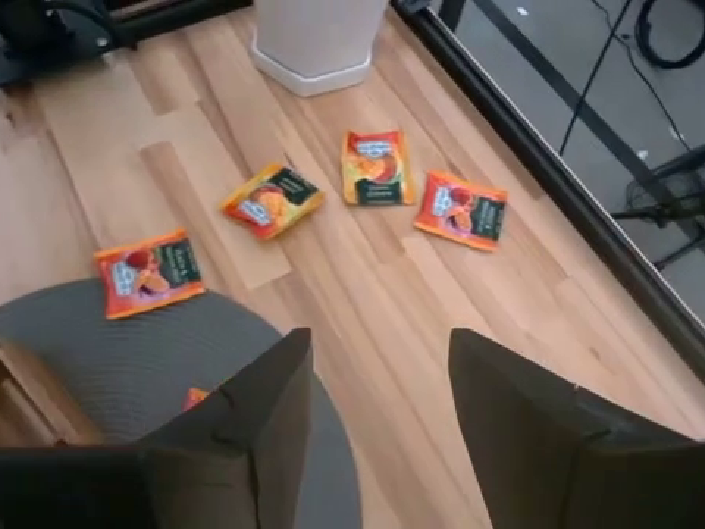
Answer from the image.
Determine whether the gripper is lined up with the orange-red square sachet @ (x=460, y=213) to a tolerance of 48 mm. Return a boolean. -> False
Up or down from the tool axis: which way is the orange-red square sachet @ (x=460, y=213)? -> Down
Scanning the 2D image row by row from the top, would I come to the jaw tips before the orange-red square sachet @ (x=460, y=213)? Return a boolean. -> False
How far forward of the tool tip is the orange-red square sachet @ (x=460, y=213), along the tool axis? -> 327 mm
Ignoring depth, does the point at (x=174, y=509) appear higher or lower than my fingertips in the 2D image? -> Lower
